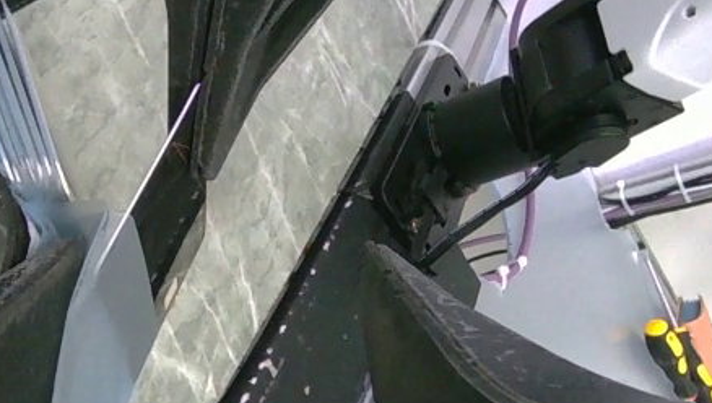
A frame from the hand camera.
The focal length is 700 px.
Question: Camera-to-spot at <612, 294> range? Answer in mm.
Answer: 721

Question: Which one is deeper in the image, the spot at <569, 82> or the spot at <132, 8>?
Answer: spot at <569, 82>

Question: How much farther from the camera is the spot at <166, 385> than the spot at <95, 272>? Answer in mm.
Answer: 124

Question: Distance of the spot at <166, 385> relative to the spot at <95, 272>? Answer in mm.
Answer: 137

